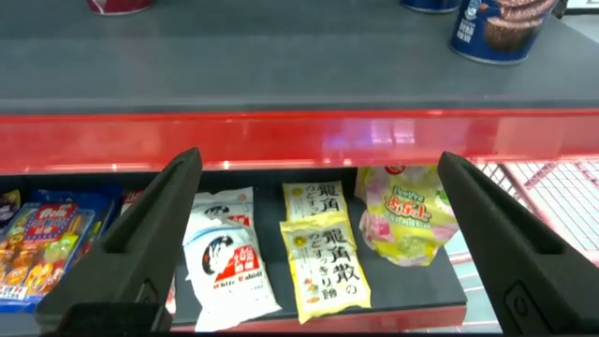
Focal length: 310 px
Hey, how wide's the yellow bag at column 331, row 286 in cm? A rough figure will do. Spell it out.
Ten centimetres
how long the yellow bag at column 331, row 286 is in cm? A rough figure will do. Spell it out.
Sixteen centimetres
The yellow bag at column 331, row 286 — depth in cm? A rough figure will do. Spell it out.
Forty-five centimetres
